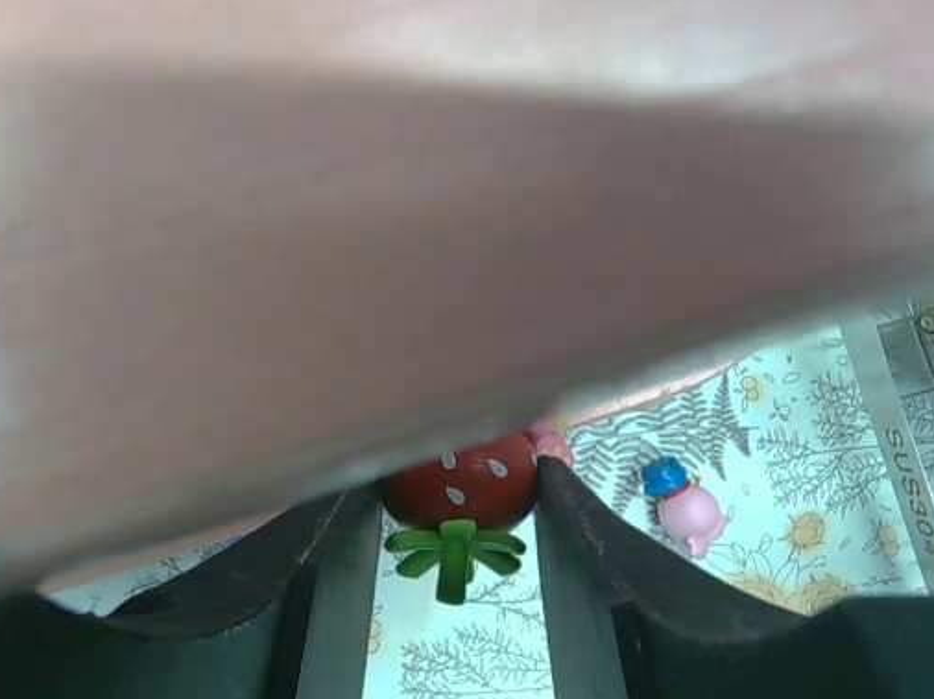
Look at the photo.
Q1. Sorting the image centre and the pink toy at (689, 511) by x descending, which comes first, the object or the centre?
A1. the object

Q2. Would nudging the camera rightward bring the blue hat closer to the middle of the view?
A2. yes

